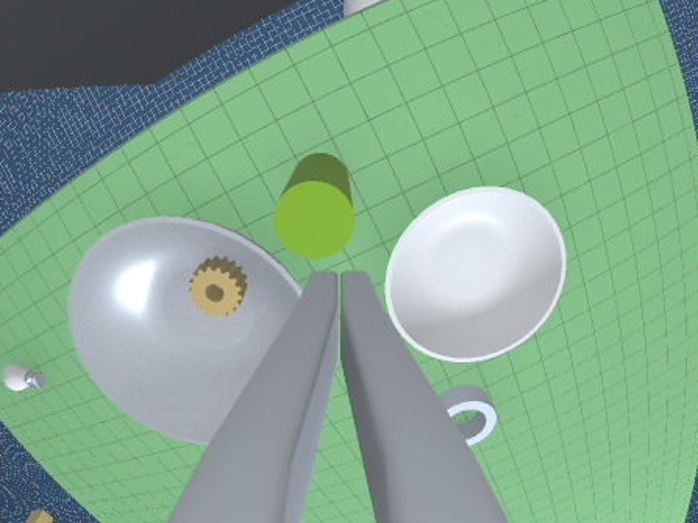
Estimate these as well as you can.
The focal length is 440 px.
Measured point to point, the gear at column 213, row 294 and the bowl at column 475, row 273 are 16.3 centimetres apart.
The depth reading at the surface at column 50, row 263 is 26.3 centimetres.
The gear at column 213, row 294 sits 25.6 centimetres from the camera.
